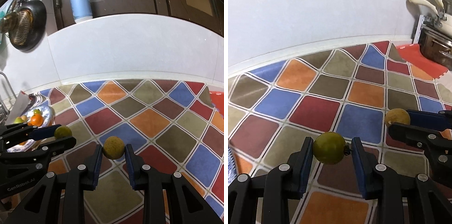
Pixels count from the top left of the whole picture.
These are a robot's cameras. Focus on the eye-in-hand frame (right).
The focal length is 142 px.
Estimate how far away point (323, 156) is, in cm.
10.5
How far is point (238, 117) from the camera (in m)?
0.212
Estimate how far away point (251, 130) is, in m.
0.196
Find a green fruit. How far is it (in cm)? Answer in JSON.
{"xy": [329, 148], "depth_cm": 10.6}
